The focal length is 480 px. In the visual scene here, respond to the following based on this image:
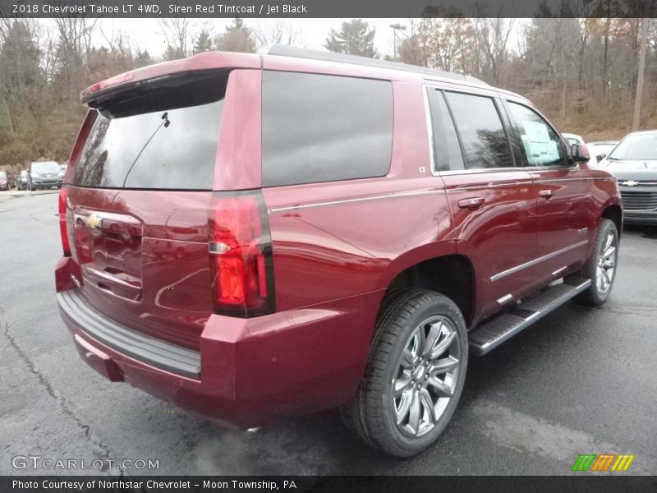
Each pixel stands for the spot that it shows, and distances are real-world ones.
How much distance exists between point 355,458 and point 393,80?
1.96m

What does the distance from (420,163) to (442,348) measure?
0.99 m

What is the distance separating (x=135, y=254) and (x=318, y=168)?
2.92 feet

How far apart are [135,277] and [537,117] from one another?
329cm

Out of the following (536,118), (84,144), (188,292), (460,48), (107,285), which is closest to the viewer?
(188,292)

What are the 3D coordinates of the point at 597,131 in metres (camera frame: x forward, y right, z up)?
(32.78, 18.50, 7.94)

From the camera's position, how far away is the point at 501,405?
2861 millimetres

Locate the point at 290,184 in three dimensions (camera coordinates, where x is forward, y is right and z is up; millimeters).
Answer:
(1914, -153, 249)

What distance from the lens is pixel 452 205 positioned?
2549 mm

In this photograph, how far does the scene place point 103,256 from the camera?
7.60 ft

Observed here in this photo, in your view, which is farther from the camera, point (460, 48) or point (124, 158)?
point (460, 48)

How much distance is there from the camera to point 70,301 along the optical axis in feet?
9.05

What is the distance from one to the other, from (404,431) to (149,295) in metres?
1.37

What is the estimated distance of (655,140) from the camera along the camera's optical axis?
8.91 metres

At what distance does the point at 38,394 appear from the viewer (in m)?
3.14

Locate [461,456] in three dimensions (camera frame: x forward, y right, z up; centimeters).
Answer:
(241, 68, -106)

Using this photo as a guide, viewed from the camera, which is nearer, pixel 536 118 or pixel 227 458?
pixel 227 458

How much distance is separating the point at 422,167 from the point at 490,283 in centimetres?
90

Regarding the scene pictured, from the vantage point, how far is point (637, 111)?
21969 mm

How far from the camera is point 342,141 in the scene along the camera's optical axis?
2.18 m

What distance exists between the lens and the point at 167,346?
2.06 meters

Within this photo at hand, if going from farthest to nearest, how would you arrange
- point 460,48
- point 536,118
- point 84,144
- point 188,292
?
point 460,48 → point 536,118 → point 84,144 → point 188,292

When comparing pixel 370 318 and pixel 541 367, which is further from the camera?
pixel 541 367
